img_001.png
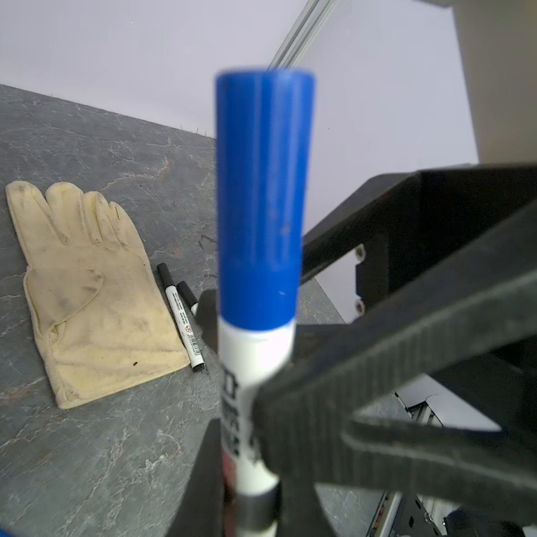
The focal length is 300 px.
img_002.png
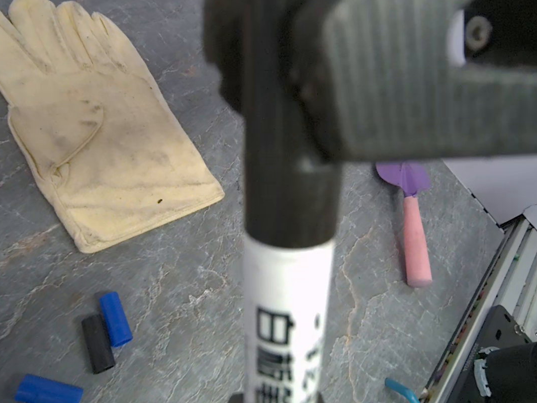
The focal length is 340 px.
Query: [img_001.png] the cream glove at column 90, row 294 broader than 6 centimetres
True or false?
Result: True.
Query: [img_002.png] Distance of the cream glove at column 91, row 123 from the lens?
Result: Around 29.4 centimetres.
